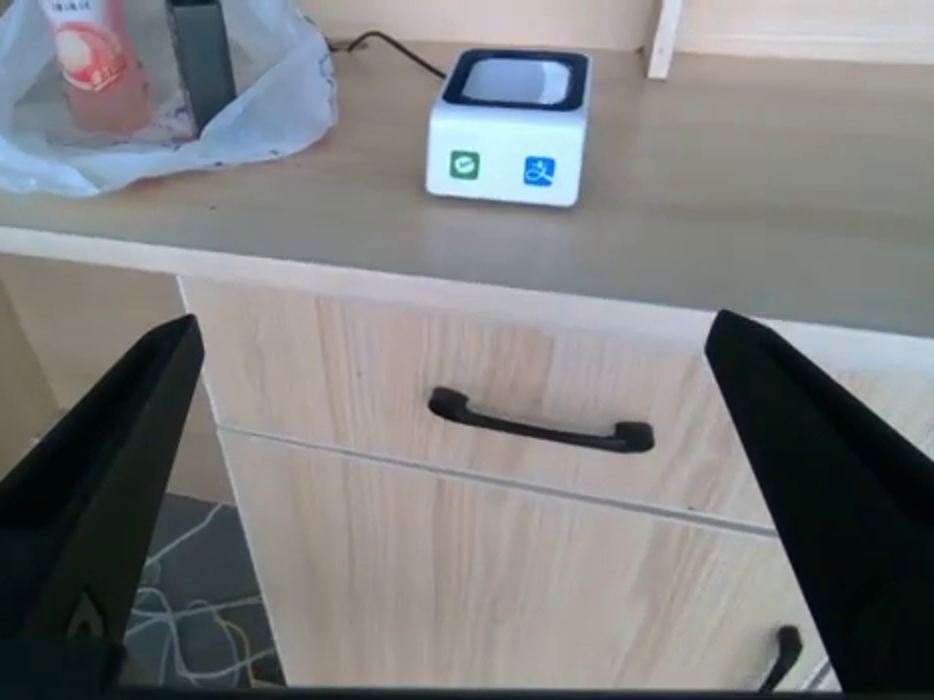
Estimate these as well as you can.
The estimated depth of the scanner box at (513,131) from the camera is 39 cm.
Side to side, the width of the scanner box at (513,131) is about 9 cm.
